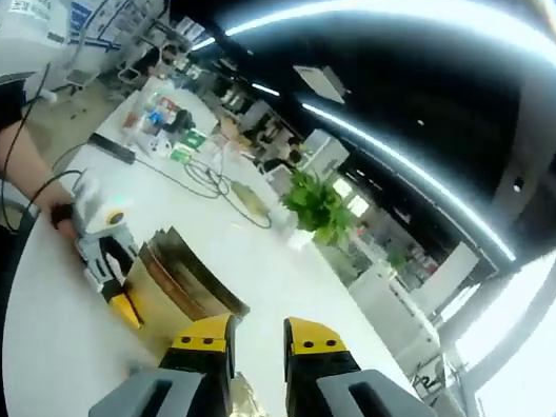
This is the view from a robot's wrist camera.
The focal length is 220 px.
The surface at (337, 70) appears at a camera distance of 3.1 m.
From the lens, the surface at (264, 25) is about 3.1 m away.
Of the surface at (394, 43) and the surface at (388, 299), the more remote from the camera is the surface at (394, 43).
